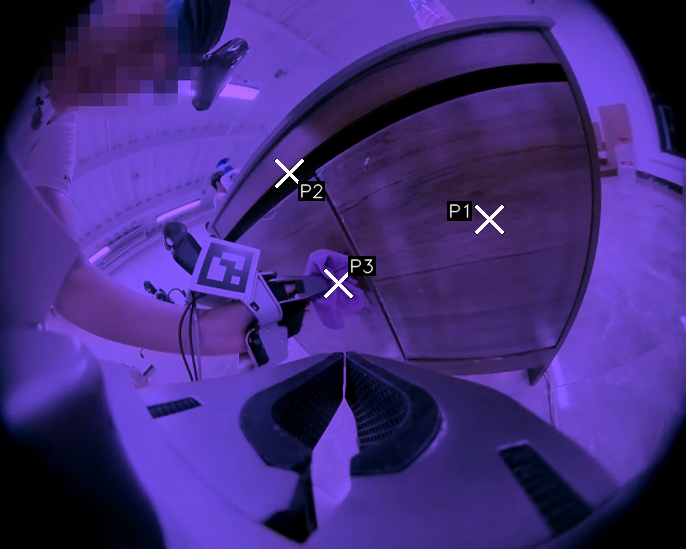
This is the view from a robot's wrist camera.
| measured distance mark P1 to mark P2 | 11.2 inches |
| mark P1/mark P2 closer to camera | mark P1 |
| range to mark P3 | 10.8 inches |
